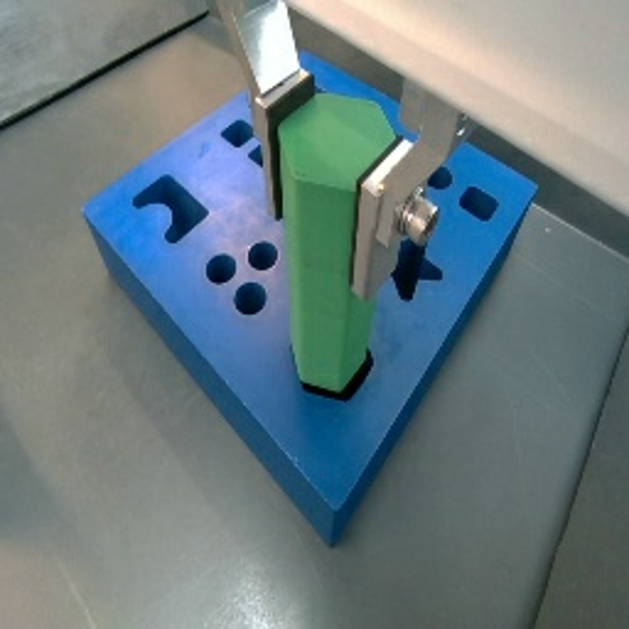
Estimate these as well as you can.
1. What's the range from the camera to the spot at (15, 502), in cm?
around 21.7cm
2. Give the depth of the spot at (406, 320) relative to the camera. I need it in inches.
around 8.5in
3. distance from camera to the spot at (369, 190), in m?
around 0.109m
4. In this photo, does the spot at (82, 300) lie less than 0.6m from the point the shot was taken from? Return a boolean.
true
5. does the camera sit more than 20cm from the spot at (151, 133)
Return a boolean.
true
